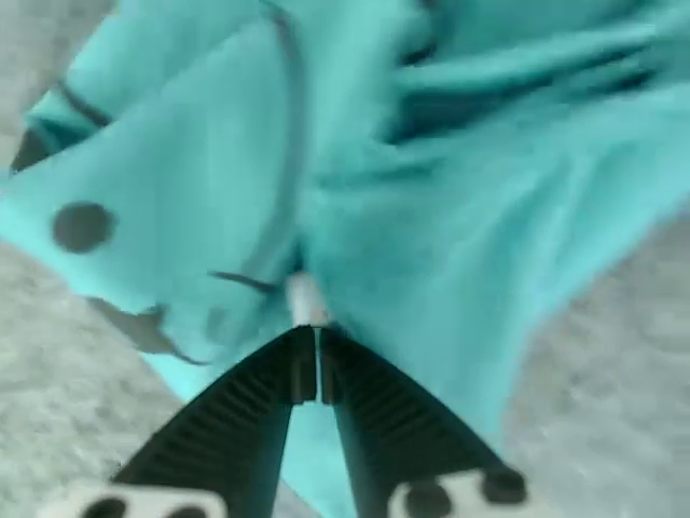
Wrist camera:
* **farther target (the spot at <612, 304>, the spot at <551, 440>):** the spot at <551, 440>
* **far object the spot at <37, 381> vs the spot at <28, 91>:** the spot at <37, 381>
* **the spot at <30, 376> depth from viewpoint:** 0.163 metres
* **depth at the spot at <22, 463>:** 0.181 metres
